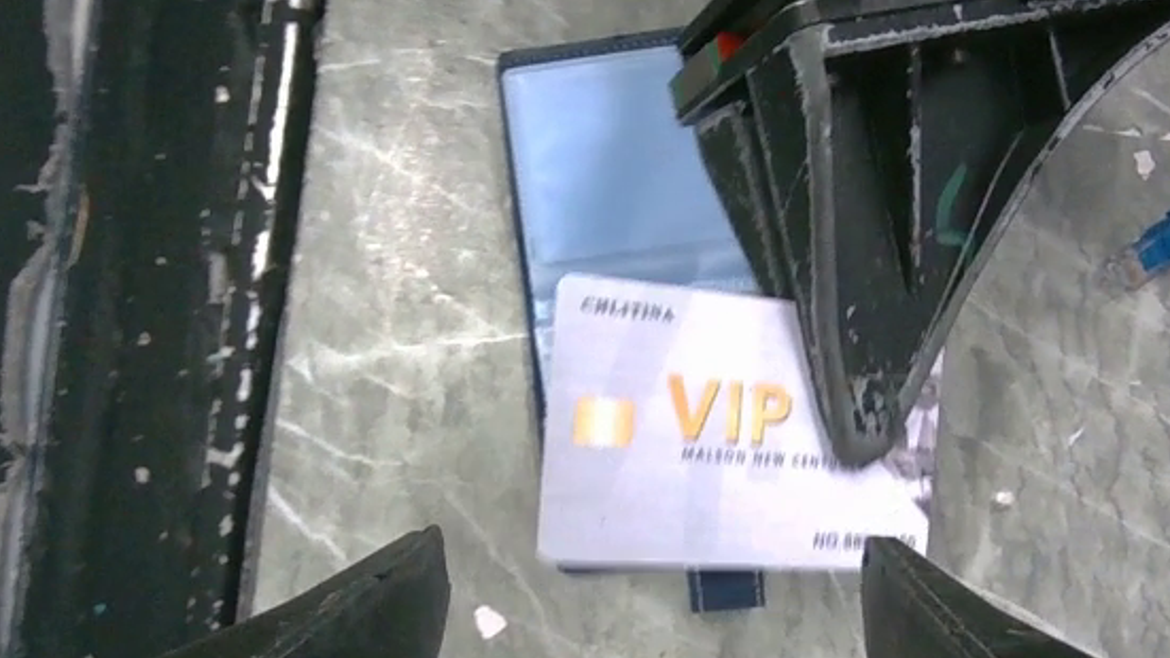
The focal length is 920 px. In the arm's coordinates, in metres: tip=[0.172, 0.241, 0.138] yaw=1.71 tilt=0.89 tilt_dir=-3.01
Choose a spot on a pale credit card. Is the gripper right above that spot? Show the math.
Pale credit card: at (695, 480)
Spot straight below the gripper: (654, 543)
Error right in the picture ≈ 0.008 m
Error up in the picture ≈ 0.012 m
Picture right, in the arm's axes = (cos(yaw), sin(yaw)) = (cos(1.71), sin(1.71)) = (-0.139, 0.990)
Picture up, in the arm's axes = (-sin(yaw), cos(yaw)) = (-0.990, -0.139)
Move = error right × picture right + error up × picture up = 0.008 × (-0.139, 0.990) + 0.012 × (-0.990, -0.139) = (-0.013, 0.006) m
New position = tip + move = (0.172, 0.241) + (-0.013, 0.006) = (0.159, 0.247) m
Length of the move = √((-0.013)² + 0.006²) = 0.014 m
Lined up (within 0.02 m)? 0.014 < 0.02, so yes
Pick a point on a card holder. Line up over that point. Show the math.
Card holder: at (612, 198)
Spot straight below the gripper: (654, 543)
Error right in the picture ≈ -0.014 m
Error up in the picture ≈ 0.092 m
Picture right, in the arm's axes = (cos(yaw), sin(yaw)) = (cos(1.71), sin(1.71)) = (-0.139, 0.990)
Picture up, in the arm's axes = (-sin(yaw), cos(yaw)) = (-0.990, -0.139)
Move = error right × picture right + error up × picture up = -0.014 × (-0.139, 0.990) + 0.092 × (-0.990, -0.139) = (-0.089, -0.027) m
New position = tip + move = (0.172, 0.241) + (-0.089, -0.027) = (0.083, 0.214) m
Length of the move = √((-0.089)² + (-0.027)²) = 0.093 m
Lined up to begin with (within 0.02 m)? 0.093 ≥ 0.02, so no
